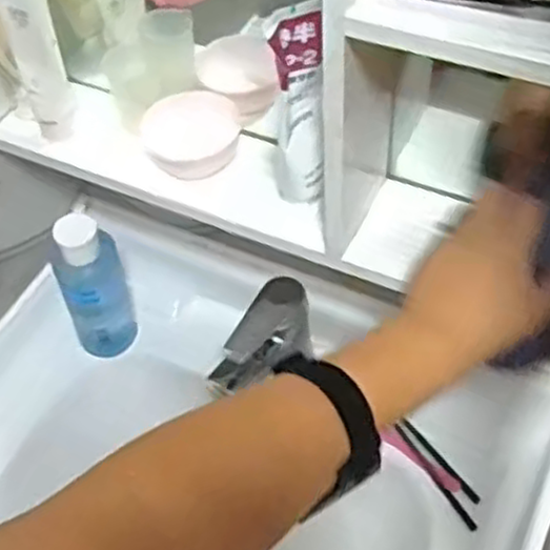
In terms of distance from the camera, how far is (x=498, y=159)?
66.4cm

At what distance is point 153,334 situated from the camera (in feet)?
3.063

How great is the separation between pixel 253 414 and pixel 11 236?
0.502 meters

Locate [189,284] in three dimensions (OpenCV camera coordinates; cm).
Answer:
(-10.1, 1.0, 92.5)

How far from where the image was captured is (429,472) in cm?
78.2

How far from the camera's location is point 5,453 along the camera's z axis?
83.7 cm

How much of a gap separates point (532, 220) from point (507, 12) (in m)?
0.156

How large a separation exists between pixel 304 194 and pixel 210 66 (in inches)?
7.74

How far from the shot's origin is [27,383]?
2.844 feet

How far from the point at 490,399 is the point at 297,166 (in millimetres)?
363

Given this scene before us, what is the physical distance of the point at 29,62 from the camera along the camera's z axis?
674 mm

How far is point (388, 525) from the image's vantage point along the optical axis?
0.799 metres

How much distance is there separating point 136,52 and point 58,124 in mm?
101

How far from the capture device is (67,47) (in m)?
0.771

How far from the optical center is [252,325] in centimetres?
76.3

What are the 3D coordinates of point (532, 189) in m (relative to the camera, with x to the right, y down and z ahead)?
(0.207, -0.069, 0.633)

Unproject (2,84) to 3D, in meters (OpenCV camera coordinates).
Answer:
(-0.258, -0.181, 0.732)

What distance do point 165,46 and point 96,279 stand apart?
24.9cm
